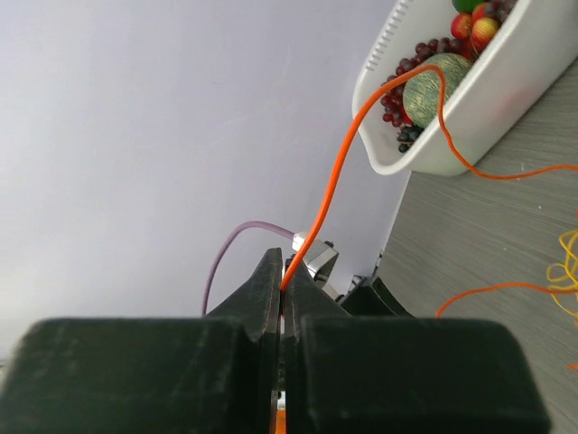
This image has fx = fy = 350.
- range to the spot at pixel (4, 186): 60.8 cm
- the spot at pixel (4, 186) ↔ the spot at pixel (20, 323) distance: 28.2 cm
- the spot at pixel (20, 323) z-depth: 69.8 cm
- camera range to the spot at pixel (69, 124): 60.3 cm
